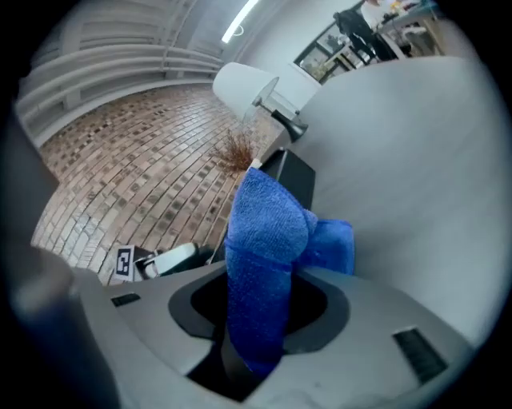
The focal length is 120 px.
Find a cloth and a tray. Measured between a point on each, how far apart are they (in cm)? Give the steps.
Cloth: pixel (268, 239), depth: about 7.9 cm
Tray: pixel (294, 180), depth: about 18.1 cm
Difference in the image plane: about 7.9 cm
Depth difference = 18.1 - 7.9 = 10.2 cm
Straight-line distance = sqrt(difference in the image plane^2 + depth difference^2) = sqrt(7.9^2 + 10.2^2) = 12.9 cm
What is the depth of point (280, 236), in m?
0.079
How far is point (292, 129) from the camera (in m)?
0.413
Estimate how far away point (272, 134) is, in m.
1.736
